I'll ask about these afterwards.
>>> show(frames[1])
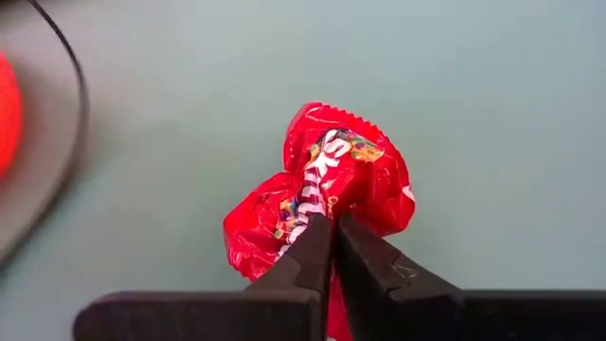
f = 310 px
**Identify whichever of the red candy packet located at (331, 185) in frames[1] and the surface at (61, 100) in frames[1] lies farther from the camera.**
The surface at (61, 100) in frames[1]

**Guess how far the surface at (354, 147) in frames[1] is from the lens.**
11.8 cm

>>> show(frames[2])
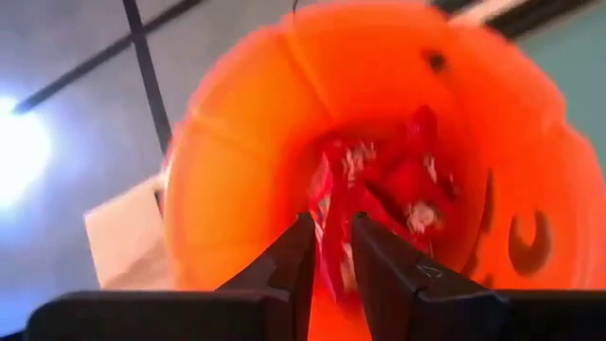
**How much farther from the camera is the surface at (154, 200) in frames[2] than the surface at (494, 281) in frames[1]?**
13.6 cm

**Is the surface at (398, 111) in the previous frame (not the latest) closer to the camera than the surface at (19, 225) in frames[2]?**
Yep

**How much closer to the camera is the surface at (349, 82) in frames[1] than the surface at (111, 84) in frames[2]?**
126.9 cm

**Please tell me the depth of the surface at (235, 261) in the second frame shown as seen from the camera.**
18.2 cm

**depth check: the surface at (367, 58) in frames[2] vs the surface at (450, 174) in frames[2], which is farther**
The surface at (450, 174) in frames[2]

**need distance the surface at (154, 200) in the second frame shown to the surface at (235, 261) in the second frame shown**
17.7 cm

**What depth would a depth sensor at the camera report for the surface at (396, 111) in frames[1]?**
20.2 cm

